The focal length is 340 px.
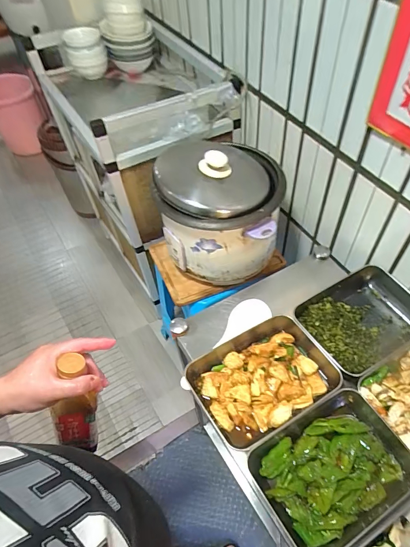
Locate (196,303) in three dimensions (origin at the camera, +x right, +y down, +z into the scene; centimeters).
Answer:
(-1.6, 9.0, 90.5)

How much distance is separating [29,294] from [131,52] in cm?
97.5

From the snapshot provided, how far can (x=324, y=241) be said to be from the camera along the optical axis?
922 millimetres

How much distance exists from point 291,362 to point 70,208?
155.6cm

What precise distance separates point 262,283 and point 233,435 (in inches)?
14.15

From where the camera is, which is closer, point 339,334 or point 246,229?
point 339,334

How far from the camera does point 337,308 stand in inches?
28.04

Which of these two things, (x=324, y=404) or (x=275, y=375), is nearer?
(x=324, y=404)

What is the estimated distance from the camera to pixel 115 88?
1.32 metres

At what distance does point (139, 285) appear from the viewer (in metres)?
1.45

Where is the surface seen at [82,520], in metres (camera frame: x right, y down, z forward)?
(-0.105, 0.213, 0.262)

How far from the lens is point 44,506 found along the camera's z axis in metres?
0.26

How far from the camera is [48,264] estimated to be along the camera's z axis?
5.454 ft

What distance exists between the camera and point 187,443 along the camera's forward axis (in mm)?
1239

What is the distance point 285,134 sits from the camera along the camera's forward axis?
921mm

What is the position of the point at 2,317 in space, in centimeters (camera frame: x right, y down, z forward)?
(-82.1, 20.9, 148.2)

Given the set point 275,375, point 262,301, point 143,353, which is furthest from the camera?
point 143,353

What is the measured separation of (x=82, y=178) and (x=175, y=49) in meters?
0.59

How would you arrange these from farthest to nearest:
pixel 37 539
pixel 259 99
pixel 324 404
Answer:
pixel 259 99 → pixel 324 404 → pixel 37 539

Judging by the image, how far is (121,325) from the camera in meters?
1.41

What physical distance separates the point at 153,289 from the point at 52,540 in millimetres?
1133

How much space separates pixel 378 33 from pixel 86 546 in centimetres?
83.3

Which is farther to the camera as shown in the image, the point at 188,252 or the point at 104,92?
the point at 104,92
